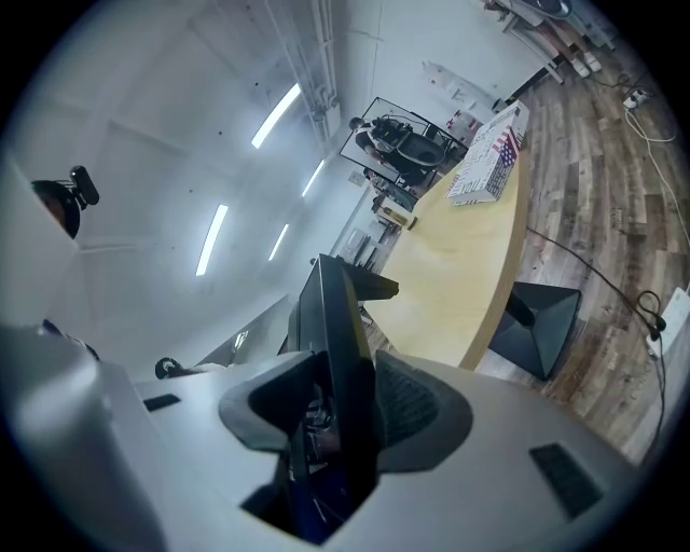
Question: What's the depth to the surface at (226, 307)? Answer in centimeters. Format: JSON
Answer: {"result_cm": 398.8}

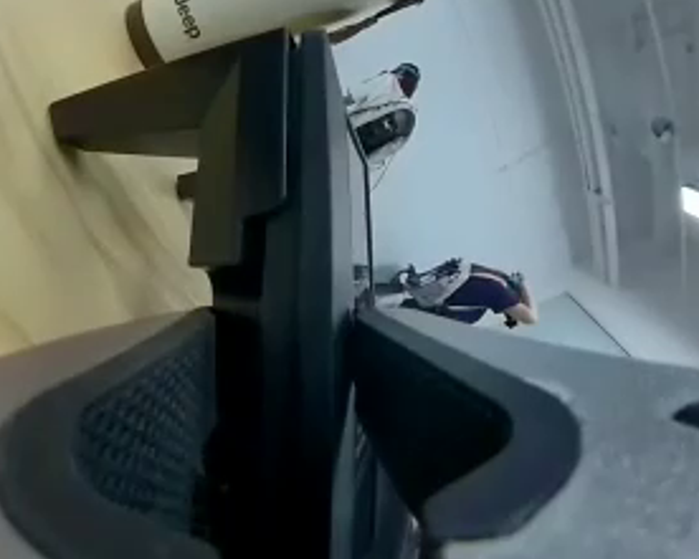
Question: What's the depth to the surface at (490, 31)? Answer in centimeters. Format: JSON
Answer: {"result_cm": 267.8}

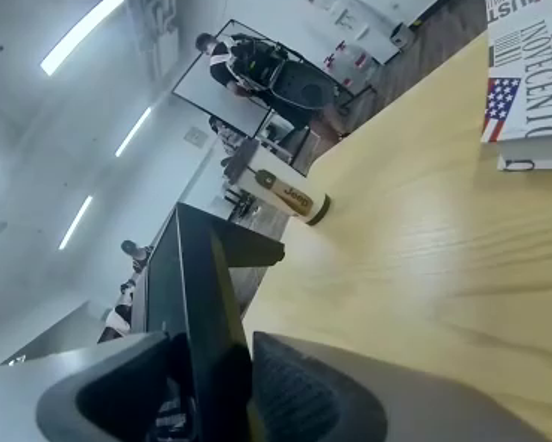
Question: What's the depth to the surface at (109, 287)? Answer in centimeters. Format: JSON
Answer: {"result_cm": 368.6}

